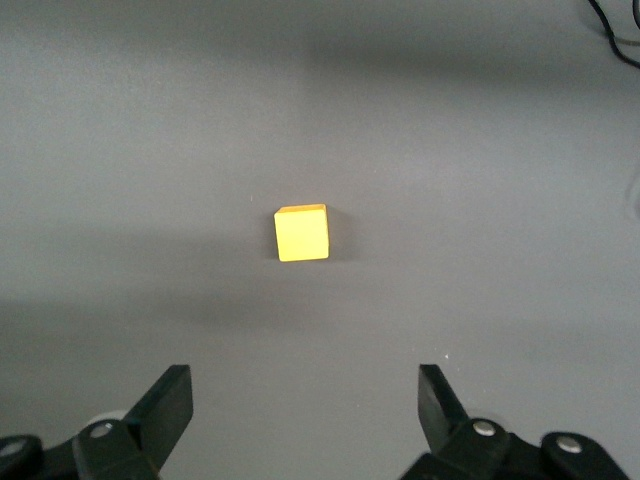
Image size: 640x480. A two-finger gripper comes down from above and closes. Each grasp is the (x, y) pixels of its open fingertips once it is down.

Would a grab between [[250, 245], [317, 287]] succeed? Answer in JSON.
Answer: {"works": false, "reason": "slips"}

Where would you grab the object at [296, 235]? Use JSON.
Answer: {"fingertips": [[271, 233], [337, 227]]}

